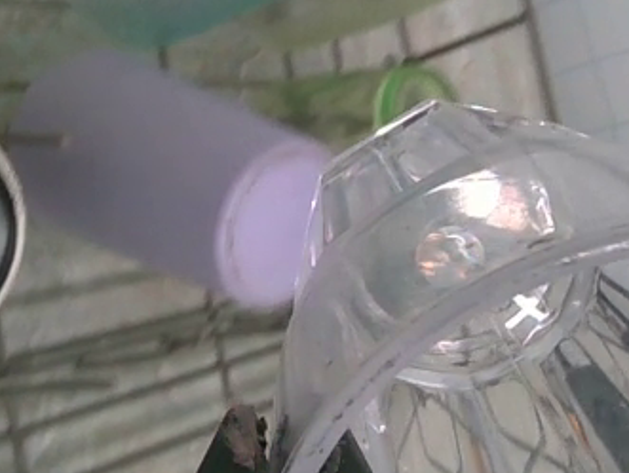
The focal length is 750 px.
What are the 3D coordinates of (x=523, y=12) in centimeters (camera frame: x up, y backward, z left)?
(22.1, -73.0, -20.5)

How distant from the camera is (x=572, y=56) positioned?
795 millimetres

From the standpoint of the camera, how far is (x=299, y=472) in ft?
0.256

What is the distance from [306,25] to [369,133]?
0.079 metres

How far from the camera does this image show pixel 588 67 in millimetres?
786

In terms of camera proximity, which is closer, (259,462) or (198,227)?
(259,462)

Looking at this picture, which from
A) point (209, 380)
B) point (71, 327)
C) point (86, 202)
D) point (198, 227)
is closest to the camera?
point (198, 227)

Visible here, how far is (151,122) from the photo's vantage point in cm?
27.3

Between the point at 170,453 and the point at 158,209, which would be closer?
the point at 158,209

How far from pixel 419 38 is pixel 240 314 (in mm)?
296

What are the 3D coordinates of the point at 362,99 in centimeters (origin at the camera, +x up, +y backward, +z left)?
(6.6, -35.7, -2.3)

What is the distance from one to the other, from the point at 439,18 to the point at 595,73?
243mm

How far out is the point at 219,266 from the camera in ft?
0.784

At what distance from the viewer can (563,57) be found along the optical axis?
2.629ft

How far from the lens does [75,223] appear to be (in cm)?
29.6

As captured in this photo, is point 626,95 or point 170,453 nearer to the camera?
point 170,453

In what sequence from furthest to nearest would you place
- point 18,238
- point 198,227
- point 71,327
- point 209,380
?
point 209,380 > point 71,327 > point 198,227 > point 18,238

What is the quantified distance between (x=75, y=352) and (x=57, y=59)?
14.8 centimetres

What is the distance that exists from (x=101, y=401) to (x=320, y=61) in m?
0.273

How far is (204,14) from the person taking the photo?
0.315m

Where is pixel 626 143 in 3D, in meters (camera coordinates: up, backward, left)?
(0.096, -0.773, -0.318)

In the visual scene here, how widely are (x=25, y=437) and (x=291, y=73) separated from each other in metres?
0.279

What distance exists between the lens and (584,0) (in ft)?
2.554
